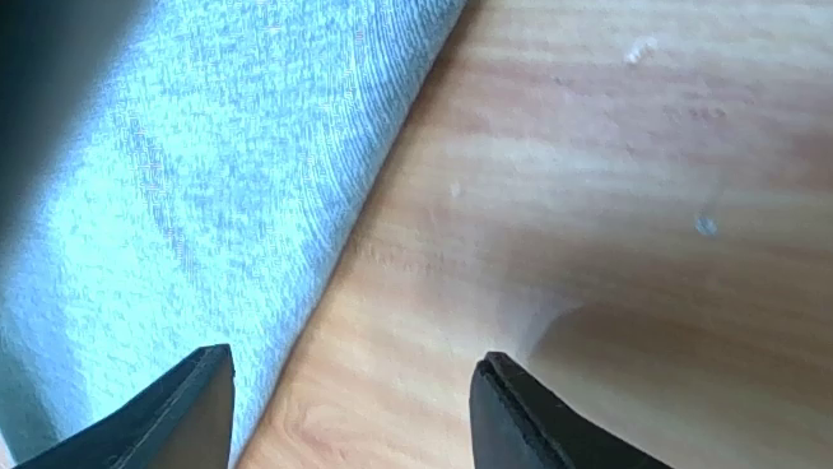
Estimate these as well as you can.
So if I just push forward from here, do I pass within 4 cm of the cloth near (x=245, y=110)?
Yes
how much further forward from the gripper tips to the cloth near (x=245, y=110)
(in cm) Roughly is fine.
7 cm
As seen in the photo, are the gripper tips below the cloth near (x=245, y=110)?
Yes
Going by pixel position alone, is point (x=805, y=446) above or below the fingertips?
Below
